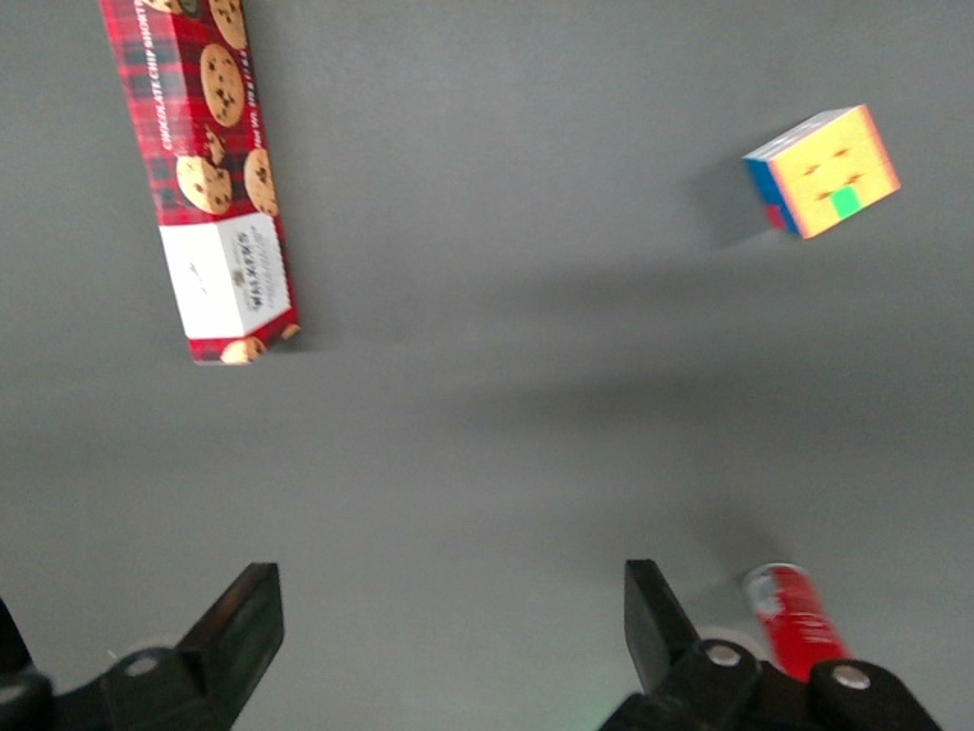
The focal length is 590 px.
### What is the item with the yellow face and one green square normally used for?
It is normally used as a puzzle, twisted until each side is a single colour.

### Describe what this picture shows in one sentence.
A black robot gripper is positioned over a grey surface holding a red tartan cookie box, a colourful puzzle cube and a red can.

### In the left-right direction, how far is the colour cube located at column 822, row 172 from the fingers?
21.4 centimetres to the right

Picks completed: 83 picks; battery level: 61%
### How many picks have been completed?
83 picks have been completed.

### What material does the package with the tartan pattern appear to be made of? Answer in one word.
Cardboard

